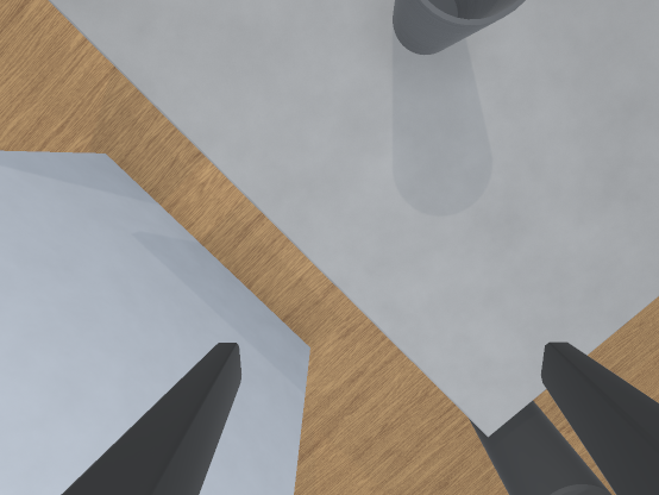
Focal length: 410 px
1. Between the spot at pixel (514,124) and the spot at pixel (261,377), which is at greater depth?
the spot at pixel (261,377)
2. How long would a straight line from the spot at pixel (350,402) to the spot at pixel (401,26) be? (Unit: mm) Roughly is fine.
1005 mm
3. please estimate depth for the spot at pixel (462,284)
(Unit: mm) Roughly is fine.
369 mm
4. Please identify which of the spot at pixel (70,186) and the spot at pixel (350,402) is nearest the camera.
the spot at pixel (70,186)
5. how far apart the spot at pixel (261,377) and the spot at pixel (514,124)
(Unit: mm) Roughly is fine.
632 mm
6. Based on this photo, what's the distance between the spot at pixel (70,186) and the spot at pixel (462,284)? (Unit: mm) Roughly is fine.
723 mm
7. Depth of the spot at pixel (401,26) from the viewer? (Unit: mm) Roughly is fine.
289 mm
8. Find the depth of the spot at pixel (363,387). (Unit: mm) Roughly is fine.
1102 mm
